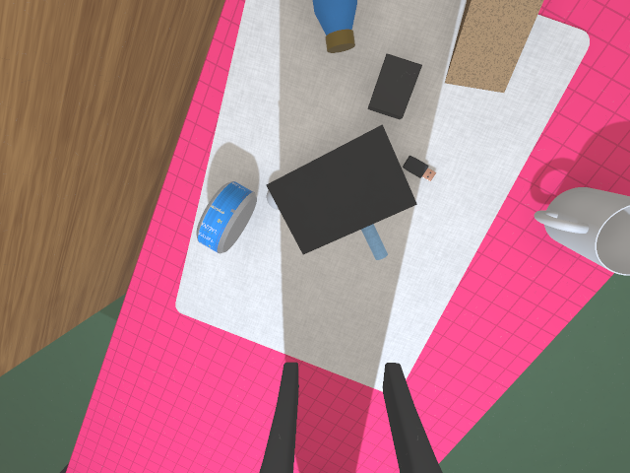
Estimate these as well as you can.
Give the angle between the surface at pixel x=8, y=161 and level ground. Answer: 90 deg.
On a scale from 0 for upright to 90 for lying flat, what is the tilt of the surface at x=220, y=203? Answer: 54 deg.
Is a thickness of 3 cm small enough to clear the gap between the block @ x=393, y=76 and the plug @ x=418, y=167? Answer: Yes.
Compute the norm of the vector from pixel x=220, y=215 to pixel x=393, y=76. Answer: 23 cm.
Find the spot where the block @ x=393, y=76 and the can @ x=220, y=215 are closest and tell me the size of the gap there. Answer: 16 cm.
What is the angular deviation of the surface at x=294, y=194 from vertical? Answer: 90 deg.
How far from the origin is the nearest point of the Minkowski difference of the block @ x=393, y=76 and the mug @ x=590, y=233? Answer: 18 cm.
